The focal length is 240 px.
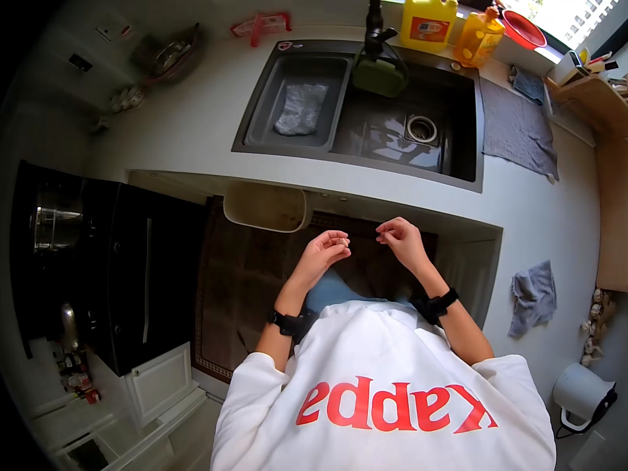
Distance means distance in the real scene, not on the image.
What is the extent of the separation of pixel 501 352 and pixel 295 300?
0.56 meters

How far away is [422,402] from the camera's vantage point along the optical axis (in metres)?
0.19

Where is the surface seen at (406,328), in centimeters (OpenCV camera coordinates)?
(13.5, 14.0, 32.5)

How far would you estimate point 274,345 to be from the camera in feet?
1.24

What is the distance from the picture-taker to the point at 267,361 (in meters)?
0.35

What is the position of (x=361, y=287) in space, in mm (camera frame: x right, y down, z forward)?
(252, 280, 1255)

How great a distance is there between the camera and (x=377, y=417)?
18.1cm

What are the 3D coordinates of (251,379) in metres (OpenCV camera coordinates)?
(-0.100, 0.214, 0.310)

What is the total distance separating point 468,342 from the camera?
0.31 meters

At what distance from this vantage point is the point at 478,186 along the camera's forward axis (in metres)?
0.48

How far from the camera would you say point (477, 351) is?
299 mm

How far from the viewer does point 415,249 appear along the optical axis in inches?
15.62

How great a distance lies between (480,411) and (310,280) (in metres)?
0.33

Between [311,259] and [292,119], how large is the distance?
482mm

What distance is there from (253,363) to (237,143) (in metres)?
0.55

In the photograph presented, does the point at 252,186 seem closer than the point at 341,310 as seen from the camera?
No

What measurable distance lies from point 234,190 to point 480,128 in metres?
0.91

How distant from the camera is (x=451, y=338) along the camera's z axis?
33.3 centimetres

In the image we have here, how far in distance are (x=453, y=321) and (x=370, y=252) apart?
0.86 metres
